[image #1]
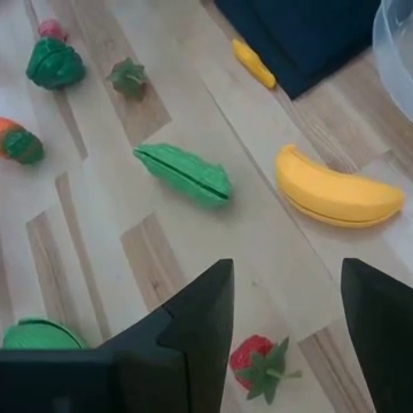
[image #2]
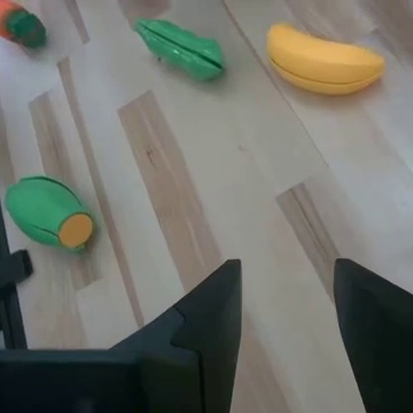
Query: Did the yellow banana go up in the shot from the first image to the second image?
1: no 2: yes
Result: 2
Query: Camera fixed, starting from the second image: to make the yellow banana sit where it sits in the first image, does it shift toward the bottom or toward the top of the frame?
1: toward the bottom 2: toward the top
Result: 1
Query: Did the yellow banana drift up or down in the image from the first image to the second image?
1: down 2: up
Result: 2
